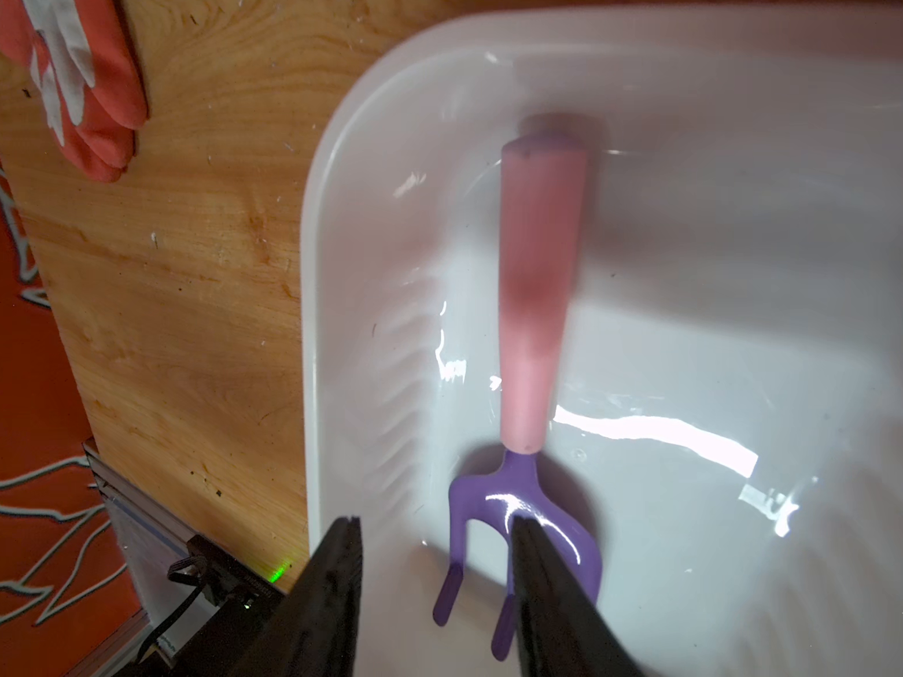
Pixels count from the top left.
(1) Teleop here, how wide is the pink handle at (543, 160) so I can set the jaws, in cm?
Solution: 2.3 centimeters.
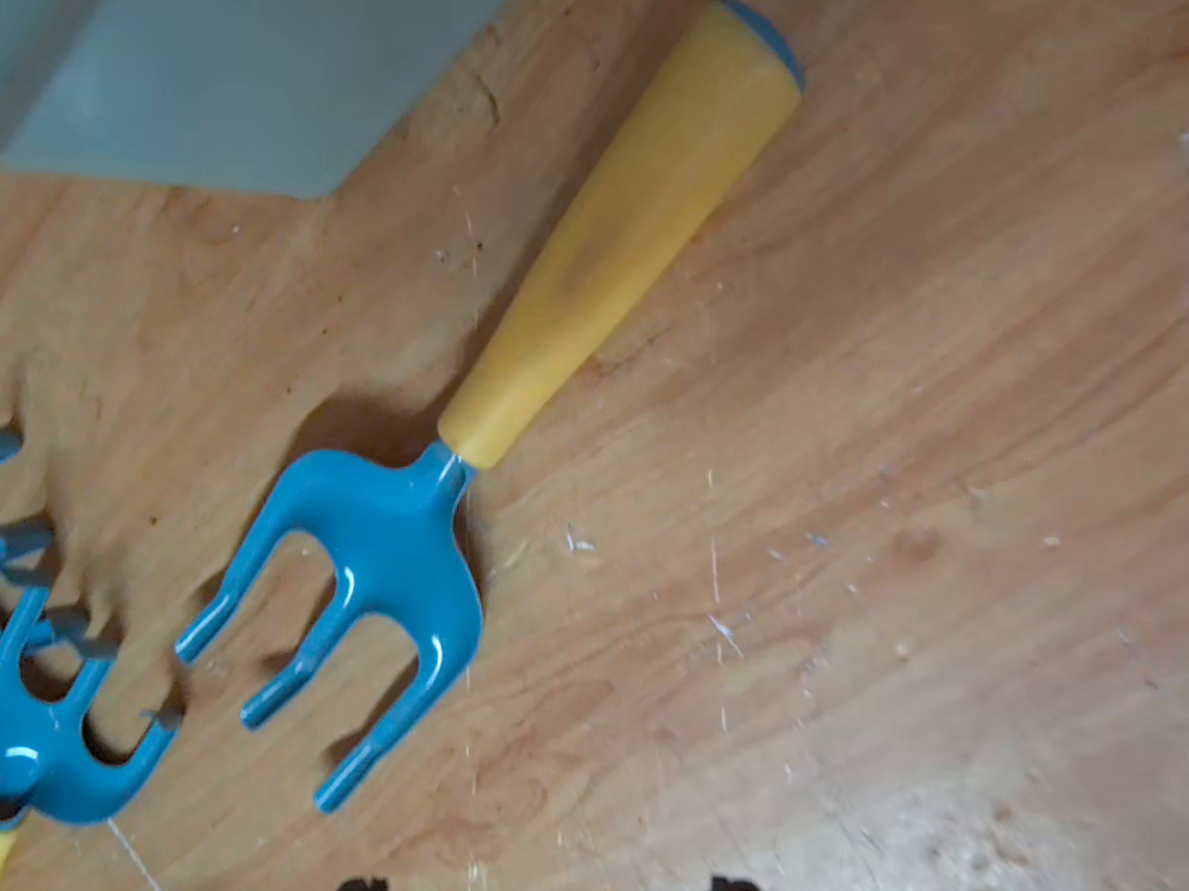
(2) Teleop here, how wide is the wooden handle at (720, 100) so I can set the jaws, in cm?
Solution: 2.3 centimeters.
